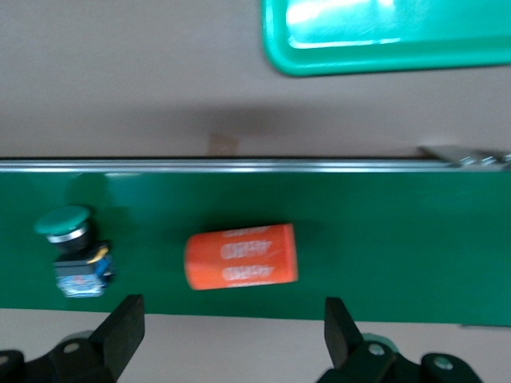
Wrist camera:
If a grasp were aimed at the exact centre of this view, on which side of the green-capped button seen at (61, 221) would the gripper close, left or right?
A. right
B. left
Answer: A.
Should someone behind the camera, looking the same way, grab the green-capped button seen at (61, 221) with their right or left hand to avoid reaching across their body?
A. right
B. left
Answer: B.
